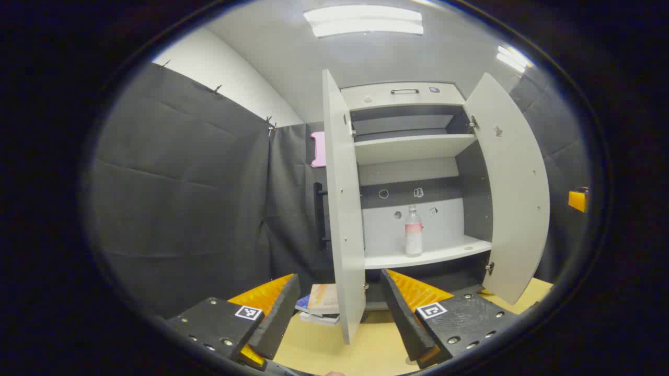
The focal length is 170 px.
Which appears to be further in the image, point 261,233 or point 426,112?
point 261,233

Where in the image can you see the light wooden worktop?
(324,350)

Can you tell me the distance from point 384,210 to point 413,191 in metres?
0.18

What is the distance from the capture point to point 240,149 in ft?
3.25

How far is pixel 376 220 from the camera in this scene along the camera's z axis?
2.553 feet

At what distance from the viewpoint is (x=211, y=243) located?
2.166ft

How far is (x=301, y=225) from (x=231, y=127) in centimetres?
92.1

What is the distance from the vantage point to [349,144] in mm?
465

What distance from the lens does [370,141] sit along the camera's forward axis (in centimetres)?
57.2

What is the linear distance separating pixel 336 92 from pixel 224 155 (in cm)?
83.7

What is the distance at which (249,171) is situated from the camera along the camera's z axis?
104.1cm

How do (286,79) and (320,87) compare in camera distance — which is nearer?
(286,79)

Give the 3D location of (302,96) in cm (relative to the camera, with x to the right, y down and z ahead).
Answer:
(-52.4, -175.0, 229.1)

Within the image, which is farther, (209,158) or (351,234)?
(209,158)

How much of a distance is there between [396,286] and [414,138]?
56.4cm

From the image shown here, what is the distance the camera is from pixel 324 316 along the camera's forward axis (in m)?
0.50

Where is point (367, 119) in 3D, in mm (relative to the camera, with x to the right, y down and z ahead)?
(143, -347, 653)

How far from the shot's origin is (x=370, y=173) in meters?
0.81
